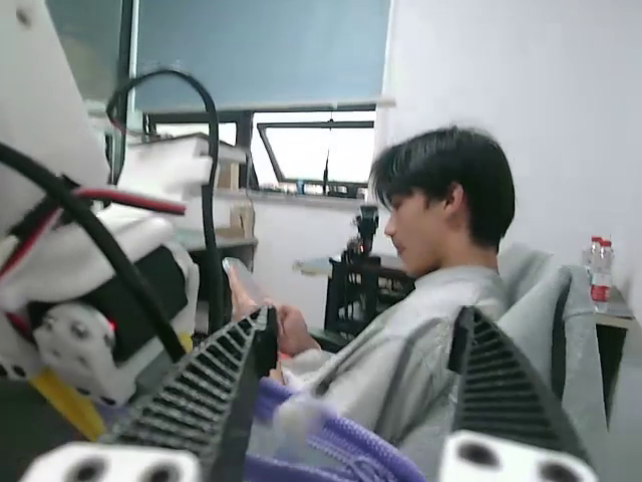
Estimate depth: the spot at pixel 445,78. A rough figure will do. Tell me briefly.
Depth: 2.0 m.

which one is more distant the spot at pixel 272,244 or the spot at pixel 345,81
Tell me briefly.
Farther: the spot at pixel 272,244

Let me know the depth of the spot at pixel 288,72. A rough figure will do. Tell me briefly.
About 2.4 m from the camera.

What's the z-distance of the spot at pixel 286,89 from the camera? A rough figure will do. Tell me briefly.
Roughly 2.4 m from the viewpoint.

